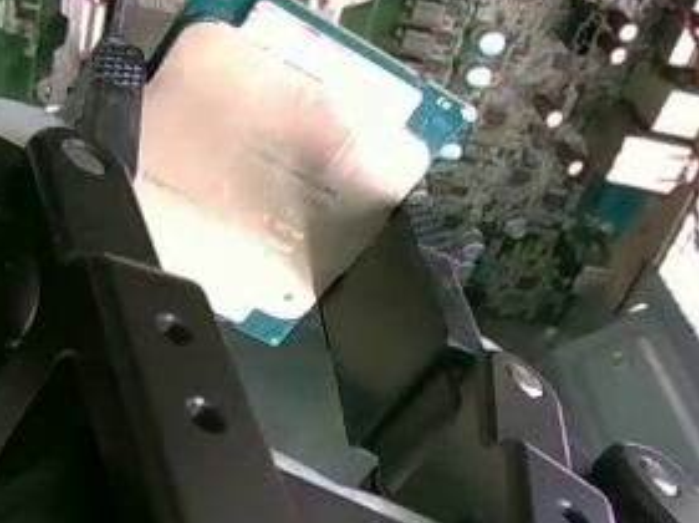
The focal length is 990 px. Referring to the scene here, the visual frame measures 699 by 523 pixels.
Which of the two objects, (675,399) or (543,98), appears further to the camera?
(543,98)

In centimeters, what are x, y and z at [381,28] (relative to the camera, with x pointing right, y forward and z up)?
(1.0, 32.9, 7.6)

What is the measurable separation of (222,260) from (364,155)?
0.027 metres

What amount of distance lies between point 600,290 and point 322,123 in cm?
25.0

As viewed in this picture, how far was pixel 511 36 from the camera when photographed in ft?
1.102

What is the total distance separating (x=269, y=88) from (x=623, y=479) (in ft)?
0.218

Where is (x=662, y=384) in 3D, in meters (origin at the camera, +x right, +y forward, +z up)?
(0.094, 0.323, -0.038)

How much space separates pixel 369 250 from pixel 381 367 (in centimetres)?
2.0

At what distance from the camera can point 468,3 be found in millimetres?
328

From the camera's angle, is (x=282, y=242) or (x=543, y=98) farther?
(x=543, y=98)

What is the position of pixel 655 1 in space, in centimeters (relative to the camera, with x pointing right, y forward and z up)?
(9.5, 33.0, 8.2)

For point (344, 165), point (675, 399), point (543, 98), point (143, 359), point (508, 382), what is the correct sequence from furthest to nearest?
point (543, 98), point (675, 399), point (344, 165), point (508, 382), point (143, 359)

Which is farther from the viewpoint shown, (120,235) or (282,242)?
(282,242)

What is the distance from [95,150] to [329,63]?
0.039 m

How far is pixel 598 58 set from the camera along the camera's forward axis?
34.5 centimetres

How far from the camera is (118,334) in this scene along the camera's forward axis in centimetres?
8.1

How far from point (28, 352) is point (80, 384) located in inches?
0.46

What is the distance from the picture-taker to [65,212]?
0.317ft

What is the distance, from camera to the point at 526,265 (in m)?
0.393

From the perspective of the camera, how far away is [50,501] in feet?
0.233

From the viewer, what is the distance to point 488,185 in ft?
1.212

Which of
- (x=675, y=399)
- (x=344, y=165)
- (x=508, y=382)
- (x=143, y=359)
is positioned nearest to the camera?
(x=143, y=359)

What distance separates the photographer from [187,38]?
0.134 meters
